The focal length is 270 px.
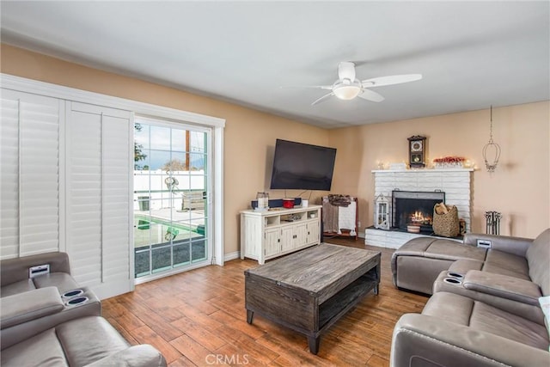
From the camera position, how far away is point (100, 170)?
280 centimetres

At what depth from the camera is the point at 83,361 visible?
3.92 feet

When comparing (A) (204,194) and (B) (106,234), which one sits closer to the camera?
(B) (106,234)

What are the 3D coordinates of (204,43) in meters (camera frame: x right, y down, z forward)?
(-0.61, -1.21, 2.33)

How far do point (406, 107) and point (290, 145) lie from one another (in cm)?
198

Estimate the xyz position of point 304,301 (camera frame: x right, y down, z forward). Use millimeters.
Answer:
(221, 877, 2010)

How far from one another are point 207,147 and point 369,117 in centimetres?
308

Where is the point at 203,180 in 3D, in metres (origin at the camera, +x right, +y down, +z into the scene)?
(-1.06, -0.04, 3.97)

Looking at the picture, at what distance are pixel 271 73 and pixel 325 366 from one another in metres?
2.74

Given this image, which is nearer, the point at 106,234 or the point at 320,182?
the point at 106,234

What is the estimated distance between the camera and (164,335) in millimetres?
2170

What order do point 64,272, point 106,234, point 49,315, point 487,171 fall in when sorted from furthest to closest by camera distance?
point 487,171
point 106,234
point 64,272
point 49,315

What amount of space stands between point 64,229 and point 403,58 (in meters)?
3.64

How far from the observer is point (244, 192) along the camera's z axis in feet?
14.5

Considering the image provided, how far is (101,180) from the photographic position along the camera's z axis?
281 centimetres

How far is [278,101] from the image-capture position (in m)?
4.08

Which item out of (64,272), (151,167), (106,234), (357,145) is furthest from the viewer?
(357,145)

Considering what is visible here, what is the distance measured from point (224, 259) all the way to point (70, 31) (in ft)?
10.4

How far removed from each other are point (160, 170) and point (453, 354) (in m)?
3.37

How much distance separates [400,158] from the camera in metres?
5.34

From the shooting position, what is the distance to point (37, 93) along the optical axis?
2.43 metres

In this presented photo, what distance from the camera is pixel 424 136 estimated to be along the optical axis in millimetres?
5055

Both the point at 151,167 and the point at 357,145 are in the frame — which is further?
the point at 357,145
